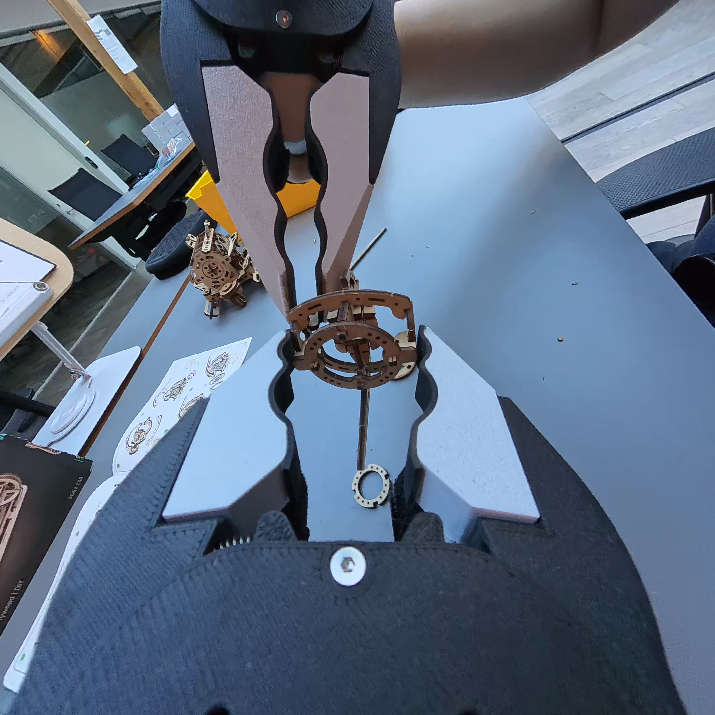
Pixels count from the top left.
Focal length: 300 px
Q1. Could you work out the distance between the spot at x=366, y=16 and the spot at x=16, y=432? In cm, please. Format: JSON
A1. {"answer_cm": 144.2}

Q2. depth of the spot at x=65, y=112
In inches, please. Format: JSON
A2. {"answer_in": 158.7}

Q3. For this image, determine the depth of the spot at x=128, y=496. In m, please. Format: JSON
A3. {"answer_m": 0.065}

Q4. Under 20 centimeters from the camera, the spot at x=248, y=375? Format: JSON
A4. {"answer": true}

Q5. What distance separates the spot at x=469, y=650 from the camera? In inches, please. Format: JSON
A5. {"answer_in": 1.6}

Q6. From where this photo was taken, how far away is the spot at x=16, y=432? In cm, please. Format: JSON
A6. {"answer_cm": 96.8}

